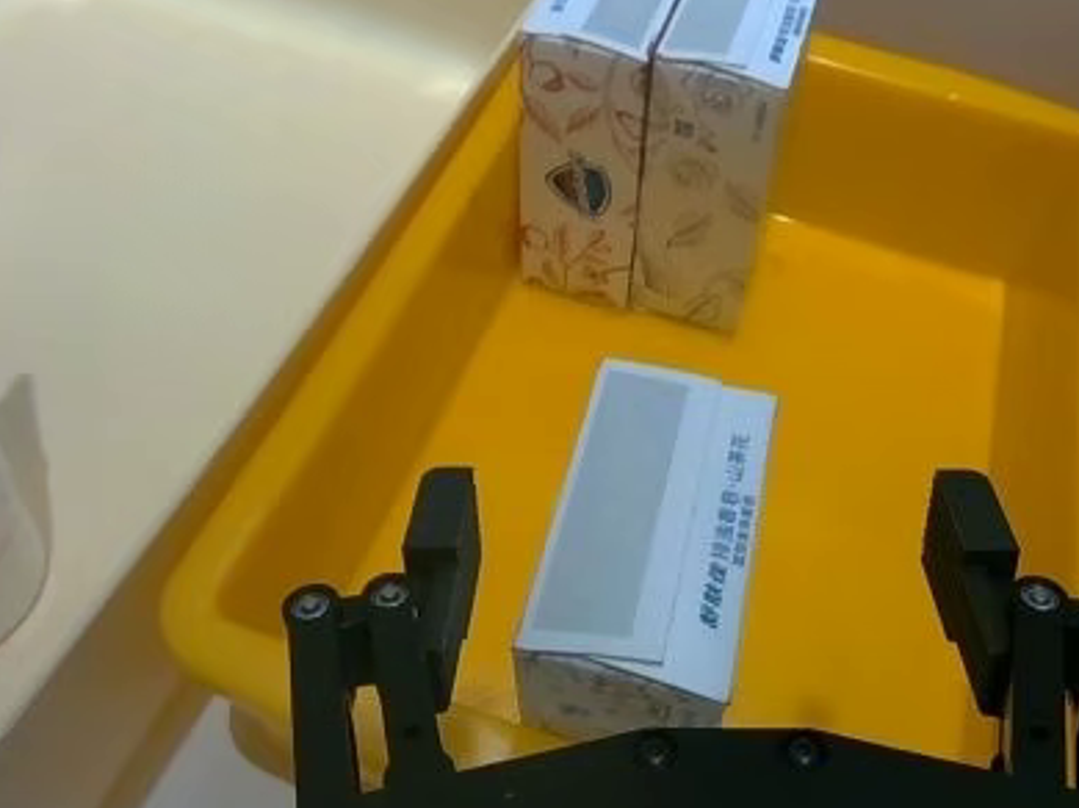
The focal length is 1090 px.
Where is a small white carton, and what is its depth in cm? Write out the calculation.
Location: (637, 601)
Opposite edges: (548, 541), (748, 573)
Span in pixels = √((748 - 548)² + (573 - 541)²) = 203 px
True span ≈ 3.4 cm
Distance = focal length · true span / span in pixels = 1090 · 3.4 / 203 = 18.3 cm
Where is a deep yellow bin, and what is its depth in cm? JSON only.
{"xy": [930, 314], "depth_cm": 36.7}
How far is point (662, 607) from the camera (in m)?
0.176
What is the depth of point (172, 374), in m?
0.320
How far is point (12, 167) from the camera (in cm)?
36.8
